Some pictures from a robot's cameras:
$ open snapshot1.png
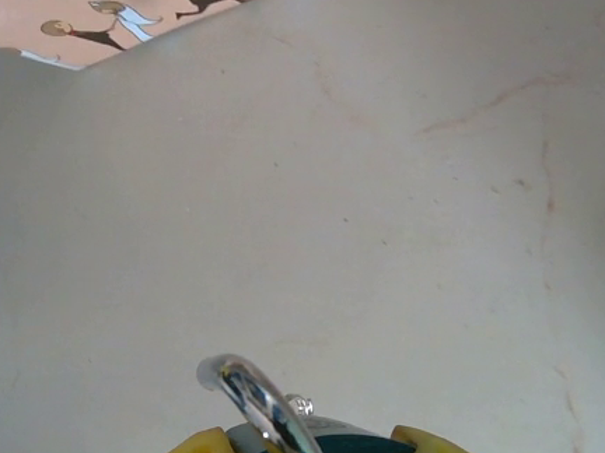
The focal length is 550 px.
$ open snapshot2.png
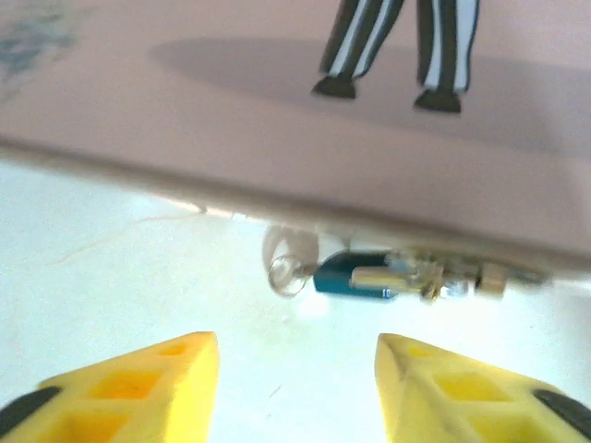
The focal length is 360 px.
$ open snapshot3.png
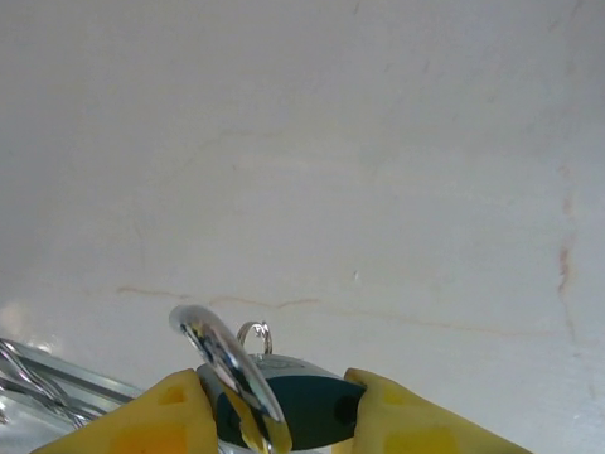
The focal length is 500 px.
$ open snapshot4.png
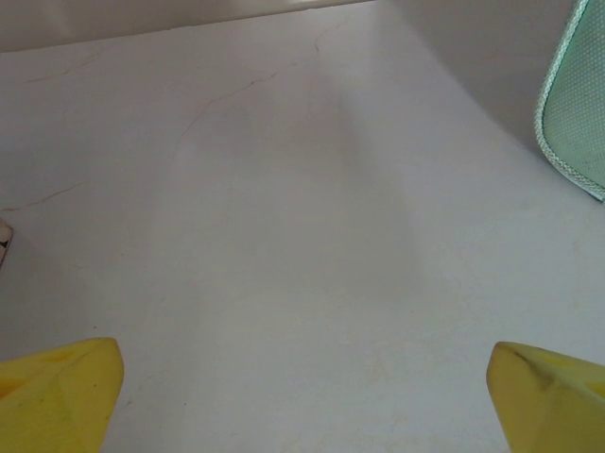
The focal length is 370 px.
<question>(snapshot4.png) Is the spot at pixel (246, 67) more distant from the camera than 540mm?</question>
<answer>No.</answer>
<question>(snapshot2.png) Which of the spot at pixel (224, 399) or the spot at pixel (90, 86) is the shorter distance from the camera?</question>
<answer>That's the spot at pixel (90, 86).</answer>
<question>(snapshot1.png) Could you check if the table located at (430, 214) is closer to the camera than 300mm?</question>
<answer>Yes.</answer>
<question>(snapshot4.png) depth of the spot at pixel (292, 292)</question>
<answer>Close to 173mm.</answer>
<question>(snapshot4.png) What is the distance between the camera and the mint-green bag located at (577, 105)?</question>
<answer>About 164mm from the camera.</answer>
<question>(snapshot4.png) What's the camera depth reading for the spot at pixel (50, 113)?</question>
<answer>307mm.</answer>
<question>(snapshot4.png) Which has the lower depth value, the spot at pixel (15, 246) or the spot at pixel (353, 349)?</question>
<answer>The spot at pixel (353, 349) is the nearer one.</answer>
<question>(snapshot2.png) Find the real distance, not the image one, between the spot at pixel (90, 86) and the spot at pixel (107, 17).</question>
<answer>I get 13mm.</answer>
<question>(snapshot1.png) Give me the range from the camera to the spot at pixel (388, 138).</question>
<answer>It's about 180mm away.</answer>
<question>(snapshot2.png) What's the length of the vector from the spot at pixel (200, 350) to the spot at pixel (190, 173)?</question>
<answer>Around 41mm.</answer>
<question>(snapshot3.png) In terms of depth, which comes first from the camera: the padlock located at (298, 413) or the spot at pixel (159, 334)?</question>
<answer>Should be the padlock located at (298, 413).</answer>
